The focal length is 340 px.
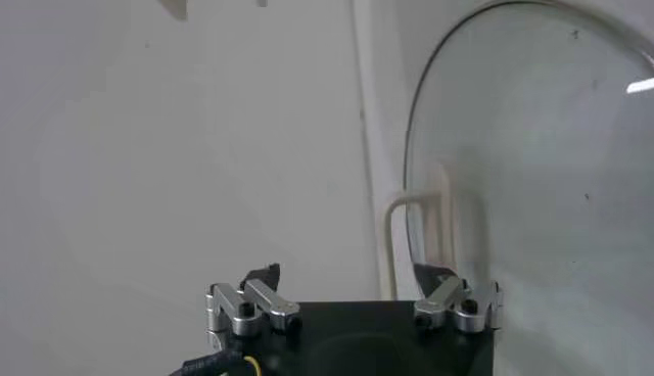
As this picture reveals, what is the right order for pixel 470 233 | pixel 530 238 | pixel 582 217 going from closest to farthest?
1. pixel 582 217
2. pixel 530 238
3. pixel 470 233

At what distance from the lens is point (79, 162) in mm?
518

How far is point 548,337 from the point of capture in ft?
0.589

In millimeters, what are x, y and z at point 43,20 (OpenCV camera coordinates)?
(-413, -251, 488)

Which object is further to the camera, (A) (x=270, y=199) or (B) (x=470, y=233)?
(A) (x=270, y=199)

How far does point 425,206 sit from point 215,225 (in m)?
0.360

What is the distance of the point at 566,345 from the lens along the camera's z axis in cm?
16.7

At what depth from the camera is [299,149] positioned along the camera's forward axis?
21.70 inches

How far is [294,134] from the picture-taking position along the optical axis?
1.797 feet

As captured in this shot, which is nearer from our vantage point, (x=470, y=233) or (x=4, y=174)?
(x=470, y=233)

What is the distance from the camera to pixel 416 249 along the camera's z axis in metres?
0.370

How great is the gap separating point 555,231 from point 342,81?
43.9 centimetres

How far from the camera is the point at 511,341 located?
21.1 centimetres

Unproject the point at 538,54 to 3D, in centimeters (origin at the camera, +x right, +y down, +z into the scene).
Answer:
(10.1, -6.7, 16.1)

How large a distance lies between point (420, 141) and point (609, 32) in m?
0.193

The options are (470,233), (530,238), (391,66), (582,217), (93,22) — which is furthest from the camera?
(93,22)

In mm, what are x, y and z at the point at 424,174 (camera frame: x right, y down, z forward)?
(92, -18, 319)

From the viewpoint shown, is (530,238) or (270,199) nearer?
(530,238)

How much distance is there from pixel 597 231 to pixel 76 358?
0.716m

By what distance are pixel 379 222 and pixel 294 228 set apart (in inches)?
5.54

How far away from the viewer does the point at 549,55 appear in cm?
15.5

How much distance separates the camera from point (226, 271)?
56.1cm

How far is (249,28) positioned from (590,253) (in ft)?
1.724
